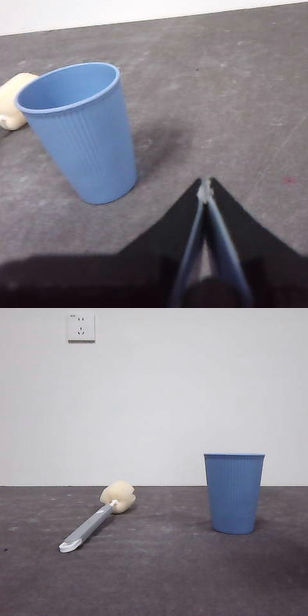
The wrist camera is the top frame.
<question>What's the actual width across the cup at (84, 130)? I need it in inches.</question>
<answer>2.7 inches</answer>
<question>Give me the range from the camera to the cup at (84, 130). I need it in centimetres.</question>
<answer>26.4 centimetres</answer>
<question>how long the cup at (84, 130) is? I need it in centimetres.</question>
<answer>12.3 centimetres</answer>
